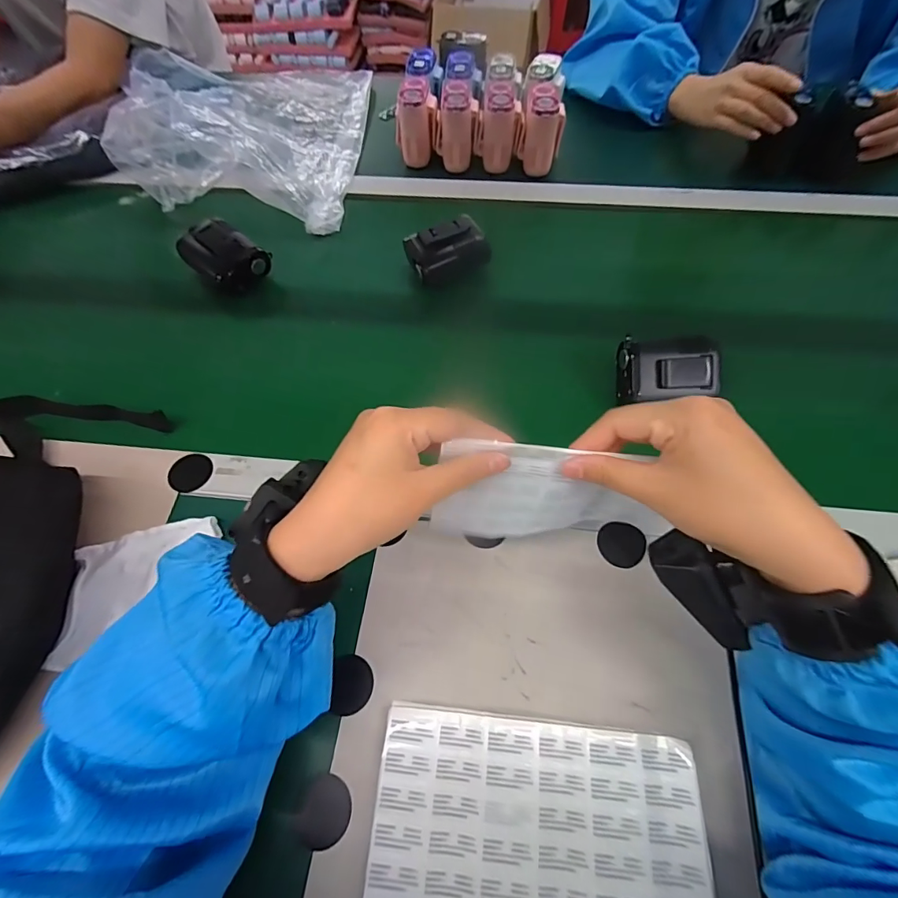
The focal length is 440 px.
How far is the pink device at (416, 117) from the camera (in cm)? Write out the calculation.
Edge pixels: (419, 77), (410, 168)
Actual size ≈ 12.3 cm
Size in the image = sqrt((419 - 410)^2 + (168 - 77)^2) = 91 px
Depth = focal length * actual size / size in the image = 440 * 12.3 / 91 = 59.5 cm
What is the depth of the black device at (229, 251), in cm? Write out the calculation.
Edge pixels: (186, 231), (259, 284)
Actual size ≈ 10.1 cm
Size in the image = sqrt((259 - 186)^2 + (284 - 231)^2) = 90 px
Depth = focal length * actual size / size in the image = 440 * 10.1 / 90 = 49.4 cm
